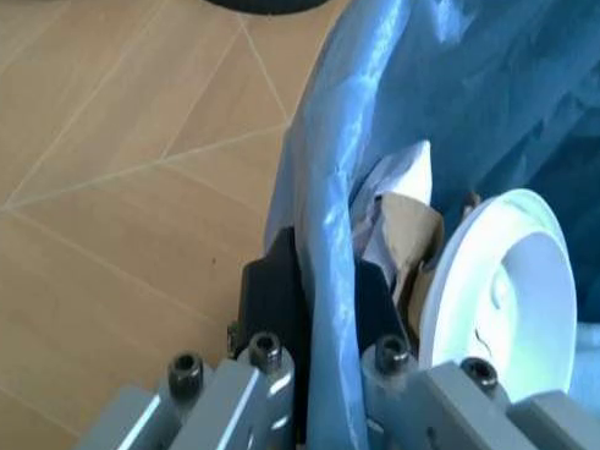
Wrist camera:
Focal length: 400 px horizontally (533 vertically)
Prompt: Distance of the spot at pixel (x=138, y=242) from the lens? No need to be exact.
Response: Around 49 cm.

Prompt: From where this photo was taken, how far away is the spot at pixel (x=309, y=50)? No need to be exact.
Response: Around 73 cm.

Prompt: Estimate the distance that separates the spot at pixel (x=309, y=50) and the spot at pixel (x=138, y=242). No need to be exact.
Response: Estimated: 41 cm.

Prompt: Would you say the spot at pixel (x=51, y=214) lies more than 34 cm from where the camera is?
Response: Yep

